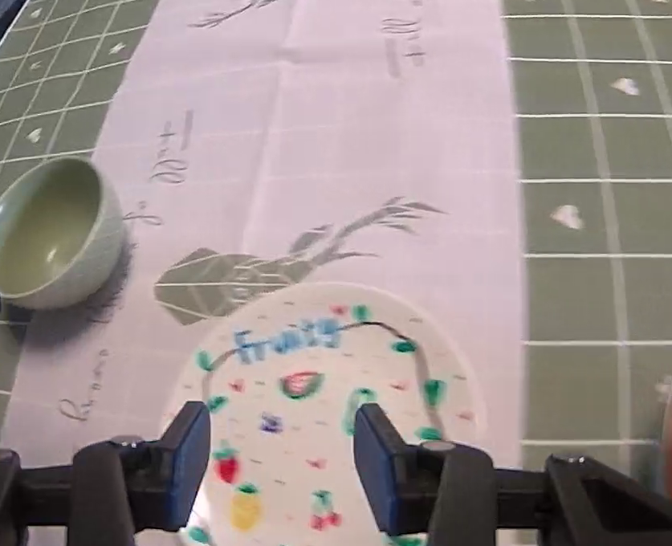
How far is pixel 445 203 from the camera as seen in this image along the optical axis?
12.71 inches

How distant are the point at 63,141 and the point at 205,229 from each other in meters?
0.175

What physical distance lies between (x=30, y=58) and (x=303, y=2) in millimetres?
283

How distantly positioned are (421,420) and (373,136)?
0.592 feet

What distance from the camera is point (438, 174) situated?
13.09 inches

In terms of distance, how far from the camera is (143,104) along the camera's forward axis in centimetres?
42.6

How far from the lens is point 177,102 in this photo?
41.6 cm

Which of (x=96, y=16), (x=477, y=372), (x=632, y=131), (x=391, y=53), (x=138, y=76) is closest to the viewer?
(x=477, y=372)

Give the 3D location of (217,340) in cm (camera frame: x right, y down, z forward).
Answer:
(-5.6, 3.2, 28.5)

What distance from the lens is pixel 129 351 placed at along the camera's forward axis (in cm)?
32.5

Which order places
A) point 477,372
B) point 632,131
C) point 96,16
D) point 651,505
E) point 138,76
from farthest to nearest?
point 96,16
point 138,76
point 632,131
point 477,372
point 651,505

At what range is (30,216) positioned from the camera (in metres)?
0.353

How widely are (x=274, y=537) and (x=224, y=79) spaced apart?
1.028 ft

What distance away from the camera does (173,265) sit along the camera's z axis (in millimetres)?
346

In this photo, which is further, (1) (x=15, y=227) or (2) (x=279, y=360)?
(1) (x=15, y=227)

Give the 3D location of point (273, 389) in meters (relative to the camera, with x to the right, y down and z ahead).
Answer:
(-0.028, 0.053, 0.273)

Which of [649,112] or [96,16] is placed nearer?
[649,112]

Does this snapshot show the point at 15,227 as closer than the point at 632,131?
No

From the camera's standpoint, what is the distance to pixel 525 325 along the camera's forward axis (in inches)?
11.04

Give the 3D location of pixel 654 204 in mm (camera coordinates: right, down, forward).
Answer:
(173, -37, 292)

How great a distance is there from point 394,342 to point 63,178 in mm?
231

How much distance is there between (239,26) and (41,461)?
13.62 inches

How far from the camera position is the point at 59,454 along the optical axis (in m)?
0.304
